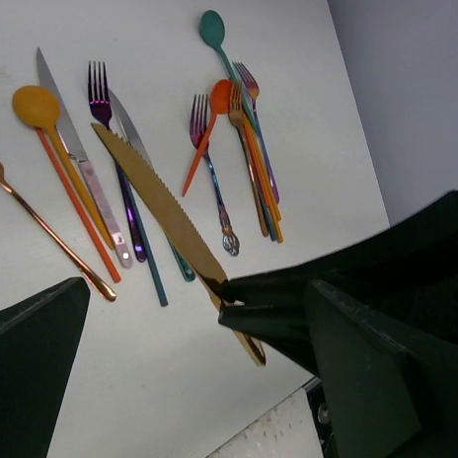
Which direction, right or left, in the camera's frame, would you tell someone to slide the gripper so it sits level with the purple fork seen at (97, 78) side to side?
Left
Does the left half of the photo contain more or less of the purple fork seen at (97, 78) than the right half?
More
